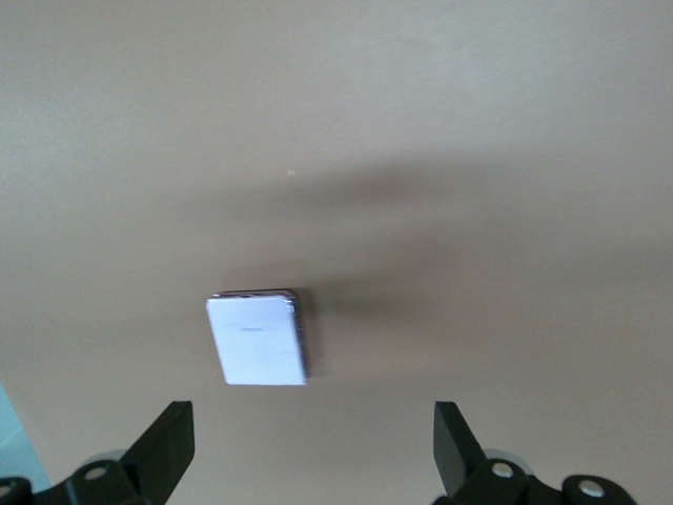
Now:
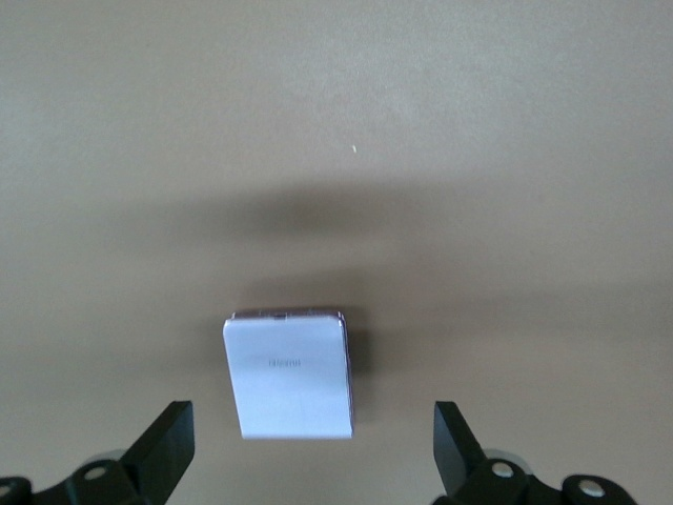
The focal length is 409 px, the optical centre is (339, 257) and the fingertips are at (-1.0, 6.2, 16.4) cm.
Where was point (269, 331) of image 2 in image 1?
[239, 307]
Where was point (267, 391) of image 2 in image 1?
[242, 350]
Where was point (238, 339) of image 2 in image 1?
[218, 312]
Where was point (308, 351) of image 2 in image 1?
[267, 321]
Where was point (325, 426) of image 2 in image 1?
[284, 377]
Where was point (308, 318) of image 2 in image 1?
[265, 297]
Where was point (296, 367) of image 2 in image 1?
[259, 333]
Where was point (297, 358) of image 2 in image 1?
[260, 326]
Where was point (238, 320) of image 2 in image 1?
[217, 299]
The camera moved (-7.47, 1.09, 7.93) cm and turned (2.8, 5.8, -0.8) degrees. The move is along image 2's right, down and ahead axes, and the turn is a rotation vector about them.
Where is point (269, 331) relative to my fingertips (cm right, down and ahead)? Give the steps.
Match in image 1: (239, 307)
Lens distortion: small
Corrected for the turn = (239, 307) rotated by (-2.8, -5.8, 0.8) degrees = (192, 328)
Disparity in x = 192 - 269 = -77 px
Pixels from centre = 192 - 339 = -147 px
Depth = (focal length * move right - pixels from centre * move ahead) / disparity = (409 * (-7.47) - (-147) * 7.93) / (-77) = (-3055.23 - (-1165.71)) / (-77) = -1889.52 / (-77) = 24.5 cm
Right of the camera = (x - centre x) * depth / focal length = (269 - 339) * 24.5 / 409 = -4.2 cm
Down from the camera = (y - centre y) * depth / focal length = (331 - 257) * 24.5 / 409 = 4.4 cm
From the fingertips = (right, down, depth) - fingertips = (-4.2, 4.4, 24.5) - (-1.0, 6.2, 16.4) = (-3.2, -1.8, 8.1) cm
Between the fingers? no
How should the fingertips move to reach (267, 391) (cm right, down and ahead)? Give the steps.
Match in image 1: (242, 350)
Lens distortion: small
Corrected for the turn = (242, 350) rotated by (-2.8, -5.8, 0.8) degrees = (194, 373)
Disparity in x = 194 - 267 = -73 px
Pixels from centre = 194 - 339 = -145 px
Depth = (focal length * move right - pixels from centre * move ahead) / disparity = (409 * (-7.47) - (-145) * 7.93) / (-73) = (-3055.23 - (-1149.85)) / (-73) = -1905.38 / (-73) = 26.1 cm
Right of the camera = (x - centre x) * depth / focal length = (267 - 339) * 26.1 / 409 = -4.6 cm
Down from the camera = (y - centre y) * depth / focal length = (391 - 257) * 26.1 / 409 = 8.6 cm
From the fingertips = (right, down, depth) - fingertips = (-4.6, 8.6, 26.1) - (-1.0, 6.2, 16.4) = (-3.6, 2.4, 9.7) cm
Between the fingers? no
